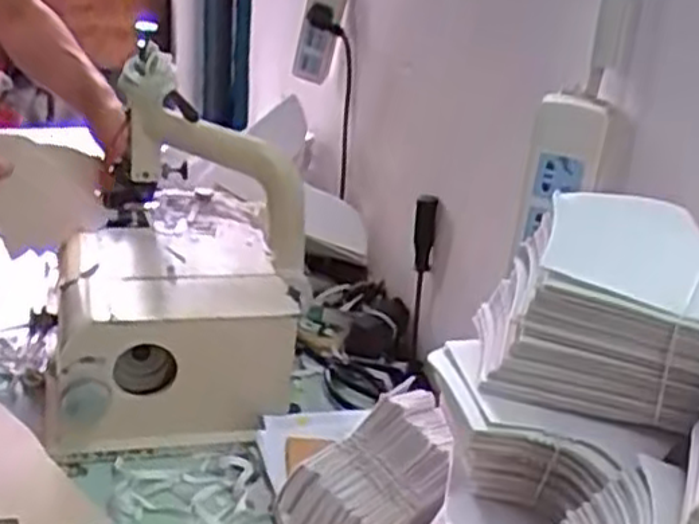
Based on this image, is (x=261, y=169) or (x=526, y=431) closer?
(x=526, y=431)

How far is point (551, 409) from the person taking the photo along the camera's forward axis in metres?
0.514

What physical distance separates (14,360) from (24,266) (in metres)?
0.178

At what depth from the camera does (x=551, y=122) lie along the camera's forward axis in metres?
0.693

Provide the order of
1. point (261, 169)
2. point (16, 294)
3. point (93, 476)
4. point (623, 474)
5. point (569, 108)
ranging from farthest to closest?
point (16, 294)
point (261, 169)
point (93, 476)
point (569, 108)
point (623, 474)

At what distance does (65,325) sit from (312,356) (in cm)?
30.0

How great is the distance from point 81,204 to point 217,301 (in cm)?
27.2

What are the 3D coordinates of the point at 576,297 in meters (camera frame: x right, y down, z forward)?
(0.121, 0.019, 0.482)

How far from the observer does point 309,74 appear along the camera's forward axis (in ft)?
4.085

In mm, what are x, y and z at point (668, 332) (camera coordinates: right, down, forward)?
(168, 37, 474)

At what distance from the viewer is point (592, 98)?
0.666 m

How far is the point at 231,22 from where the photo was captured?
2627 mm

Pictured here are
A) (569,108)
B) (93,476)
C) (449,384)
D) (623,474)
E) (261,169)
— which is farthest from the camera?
(261,169)

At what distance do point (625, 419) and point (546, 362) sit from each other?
56 mm

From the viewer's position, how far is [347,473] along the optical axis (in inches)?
27.62

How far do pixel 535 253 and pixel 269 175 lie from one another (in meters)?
0.466

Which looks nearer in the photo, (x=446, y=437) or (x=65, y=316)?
(x=446, y=437)

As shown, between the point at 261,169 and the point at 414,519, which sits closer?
the point at 414,519

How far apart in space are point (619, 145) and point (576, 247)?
17.7 cm

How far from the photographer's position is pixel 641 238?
0.530 meters

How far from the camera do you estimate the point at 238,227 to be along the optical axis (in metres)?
1.004

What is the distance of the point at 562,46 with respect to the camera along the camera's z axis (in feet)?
2.121

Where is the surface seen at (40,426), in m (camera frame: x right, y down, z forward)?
(-0.294, 0.157, 0.839)
